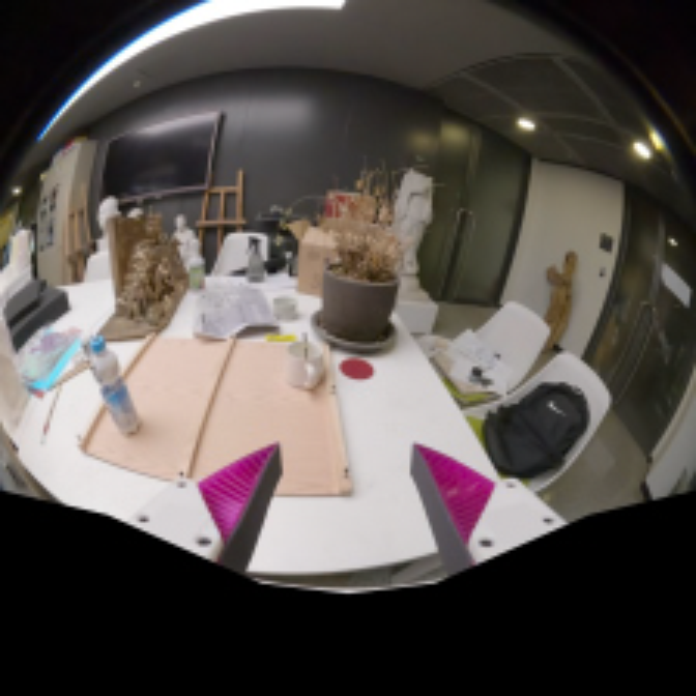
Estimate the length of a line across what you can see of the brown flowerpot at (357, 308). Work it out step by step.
Real span ≈ 19.4 cm
Endpoints: (323, 303), (390, 313)
Span in the image = √((390 - 323)² + (313 - 303)²) = 68 px
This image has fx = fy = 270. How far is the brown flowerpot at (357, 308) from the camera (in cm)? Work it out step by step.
Distance = focal length · real span / span in the image = 270 · 19.4 / 68 = 77.0 cm
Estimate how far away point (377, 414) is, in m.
0.580
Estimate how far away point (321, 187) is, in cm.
234.4
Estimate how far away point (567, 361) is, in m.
0.877
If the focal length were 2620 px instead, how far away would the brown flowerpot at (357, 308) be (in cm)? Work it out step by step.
Distance = focal length · real span / span in the image = 2620 · 19.4 / 68 = 747.5 cm
